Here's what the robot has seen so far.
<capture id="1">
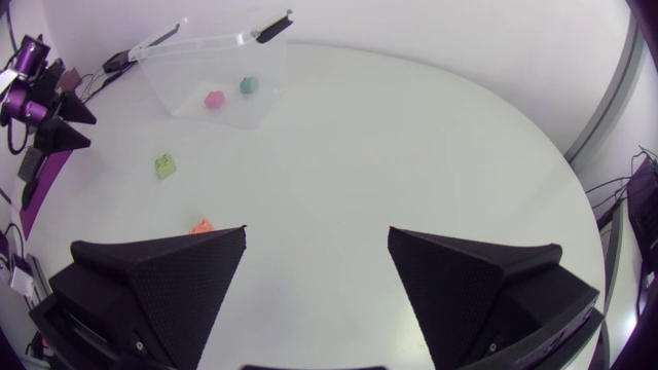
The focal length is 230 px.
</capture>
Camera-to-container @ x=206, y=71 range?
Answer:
Maybe 30.7 centimeters.
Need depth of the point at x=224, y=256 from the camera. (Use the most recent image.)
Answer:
Maybe 8.2 centimeters.
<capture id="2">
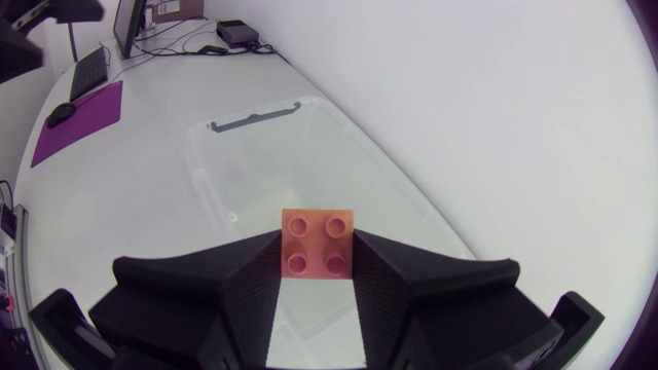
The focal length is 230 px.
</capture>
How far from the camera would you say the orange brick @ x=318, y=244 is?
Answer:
9.7 centimeters.
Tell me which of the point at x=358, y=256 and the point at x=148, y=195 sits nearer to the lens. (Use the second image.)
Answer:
That's the point at x=358, y=256.
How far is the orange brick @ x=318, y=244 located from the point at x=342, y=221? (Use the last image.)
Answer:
approx 1.4 centimeters
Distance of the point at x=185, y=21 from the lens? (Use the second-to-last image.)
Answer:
Its depth is about 37.4 centimeters.
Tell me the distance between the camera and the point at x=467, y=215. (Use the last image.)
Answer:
The camera is 42.6 centimeters from the point at x=467, y=215.
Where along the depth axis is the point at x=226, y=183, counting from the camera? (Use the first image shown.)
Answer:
Roughly 32.0 centimeters from the viewpoint.
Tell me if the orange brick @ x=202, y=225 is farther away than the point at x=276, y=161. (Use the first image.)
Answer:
no
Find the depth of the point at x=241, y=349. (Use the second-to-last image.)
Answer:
About 18.8 centimeters.
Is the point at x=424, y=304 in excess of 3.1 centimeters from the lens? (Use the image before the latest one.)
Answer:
yes
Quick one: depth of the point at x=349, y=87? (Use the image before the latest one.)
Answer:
That's 46.1 centimeters.
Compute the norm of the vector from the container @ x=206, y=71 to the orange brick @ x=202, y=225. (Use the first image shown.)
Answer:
~23.0 centimeters
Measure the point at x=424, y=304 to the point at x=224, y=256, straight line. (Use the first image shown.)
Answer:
About 7.8 centimeters apart.
